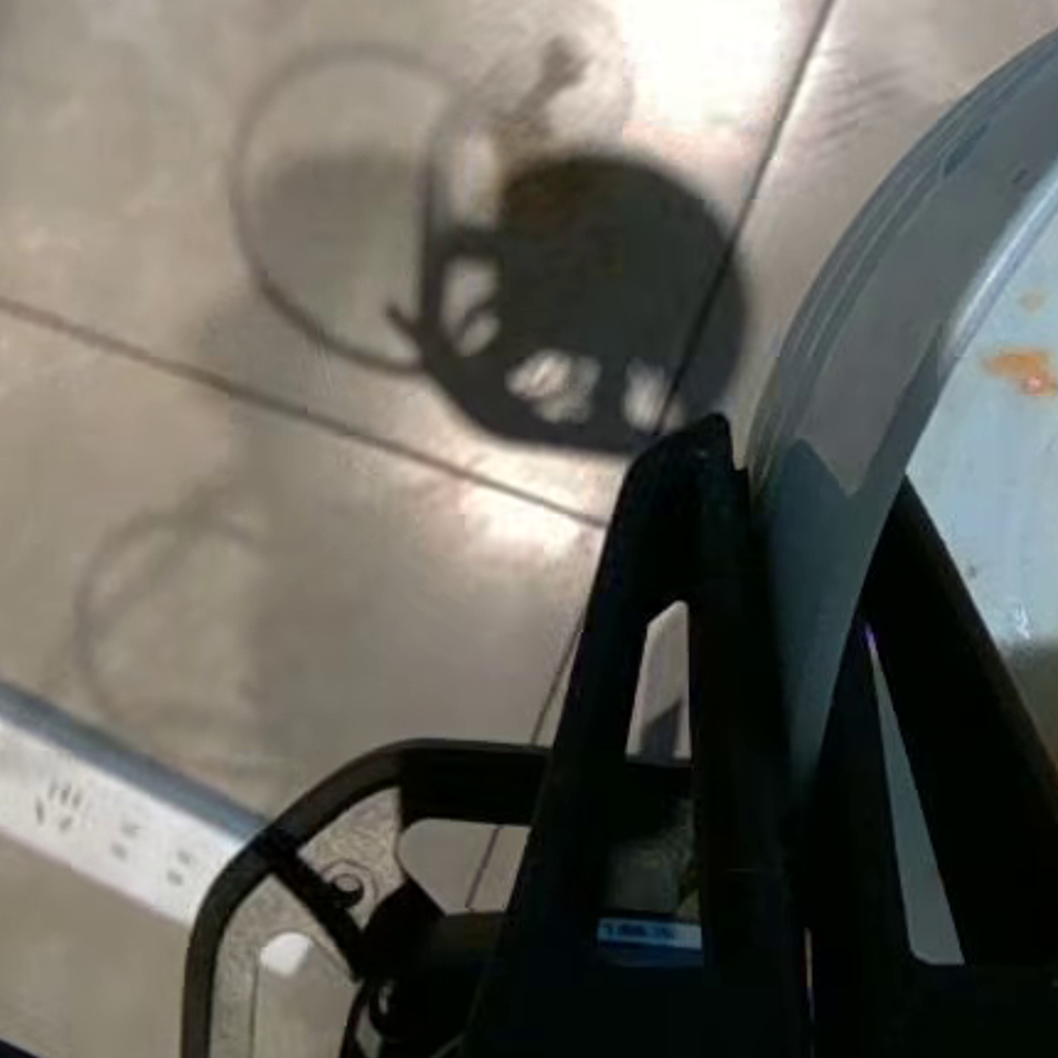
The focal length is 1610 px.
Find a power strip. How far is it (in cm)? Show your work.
Location: (25, 771)
Endpoints: (53, 857), (112, 738)
Span in pixels = √((112 − 53)² + (857 − 738)²) = 133 px
True span ≈ 6.3 cm
Distance from the camera = focal length × true span / span in pixels = 1610 × 6.3 / 133 = 76.3 cm
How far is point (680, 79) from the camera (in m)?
0.72
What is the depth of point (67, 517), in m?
0.76
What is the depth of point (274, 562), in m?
0.77
